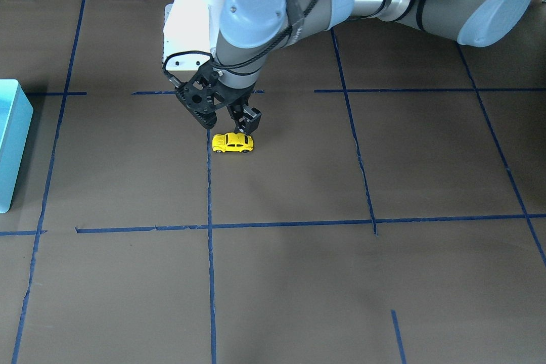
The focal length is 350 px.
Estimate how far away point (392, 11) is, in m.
0.702
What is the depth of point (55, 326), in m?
0.730
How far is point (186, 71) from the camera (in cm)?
101.9
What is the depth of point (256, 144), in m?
0.928
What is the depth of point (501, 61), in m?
1.095
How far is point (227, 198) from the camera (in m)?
0.863
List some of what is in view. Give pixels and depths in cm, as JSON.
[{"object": "yellow beetle toy car", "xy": [227, 142], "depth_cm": 89.7}]
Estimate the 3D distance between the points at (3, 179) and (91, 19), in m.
0.582
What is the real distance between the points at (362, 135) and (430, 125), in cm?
20.4
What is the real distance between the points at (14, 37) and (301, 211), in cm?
98.5
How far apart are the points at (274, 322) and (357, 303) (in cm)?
19.1
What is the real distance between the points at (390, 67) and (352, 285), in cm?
67.9
